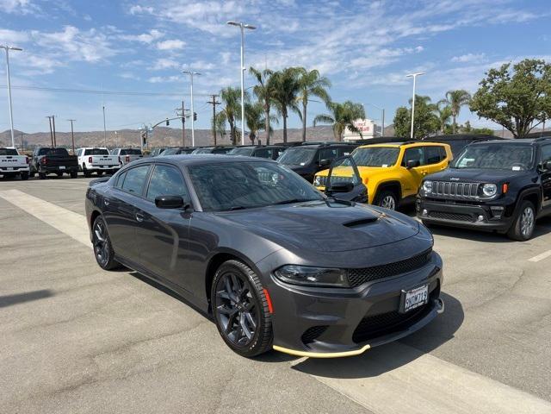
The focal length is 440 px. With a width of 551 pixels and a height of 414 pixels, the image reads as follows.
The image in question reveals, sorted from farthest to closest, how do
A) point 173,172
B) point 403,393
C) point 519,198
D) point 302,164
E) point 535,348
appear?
point 302,164
point 519,198
point 173,172
point 535,348
point 403,393

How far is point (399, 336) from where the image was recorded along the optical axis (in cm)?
310

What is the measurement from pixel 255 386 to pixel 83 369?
131cm

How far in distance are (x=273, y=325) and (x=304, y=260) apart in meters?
0.52

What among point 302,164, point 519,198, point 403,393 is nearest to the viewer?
point 403,393

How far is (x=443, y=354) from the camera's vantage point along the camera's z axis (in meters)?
3.38

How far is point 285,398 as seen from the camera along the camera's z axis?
2.83 metres

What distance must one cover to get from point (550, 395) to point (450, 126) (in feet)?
231

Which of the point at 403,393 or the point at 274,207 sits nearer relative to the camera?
the point at 403,393

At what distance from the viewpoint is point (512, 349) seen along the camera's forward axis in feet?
11.4

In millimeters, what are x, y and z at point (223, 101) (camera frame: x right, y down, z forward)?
(-5239, -10607, 44344)

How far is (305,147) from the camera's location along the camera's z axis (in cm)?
1328

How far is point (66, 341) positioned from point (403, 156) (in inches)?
319

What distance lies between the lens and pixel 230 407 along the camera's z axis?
9.04 ft

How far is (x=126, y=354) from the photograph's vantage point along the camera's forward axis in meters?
3.48

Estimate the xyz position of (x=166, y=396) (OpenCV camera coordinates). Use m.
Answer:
(-0.71, 1.24, 2.89)

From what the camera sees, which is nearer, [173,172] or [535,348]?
[535,348]

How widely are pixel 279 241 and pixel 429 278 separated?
120cm

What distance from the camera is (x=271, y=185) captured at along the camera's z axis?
4.36 metres

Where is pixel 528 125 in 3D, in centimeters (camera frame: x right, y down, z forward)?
(2198, -708, 3834)

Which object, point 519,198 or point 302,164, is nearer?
point 519,198

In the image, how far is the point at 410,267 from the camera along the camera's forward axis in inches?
128

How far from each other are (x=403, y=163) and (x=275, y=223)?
23.5 feet
